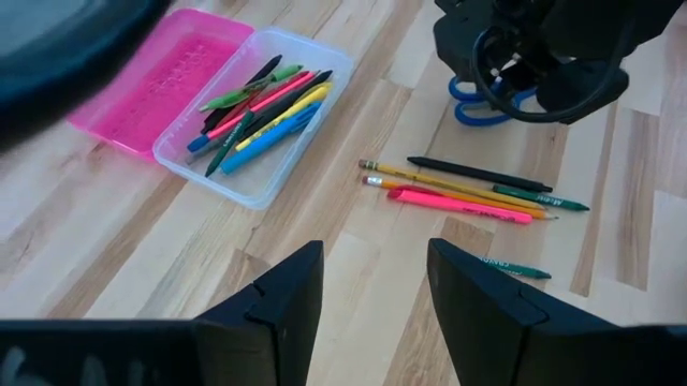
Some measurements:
Input: Ignoring left-right and up-down, how far ahead of the fingers along the tool axis is the green marker @ x=542, y=198?
Output: Approx. 8.8 inches.
Input: Is the pink highlighter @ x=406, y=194 left or right of the robot hand?
Output: Right.
Input: Can you confirm the green marker @ x=542, y=198 lies to the right of the end effector?
Output: Yes.
Input: how far forward must the claw go to be level with the pink highlighter
Output: Approx. 9.0 inches.
Input: How far should the end effector advance along its axis to be level with the orange pencil @ x=373, y=181?
Output: Approx. 9.7 inches.
Input: Does the ray from the fingers go within 1 inch of the orange pencil @ x=373, y=181?
Output: No.
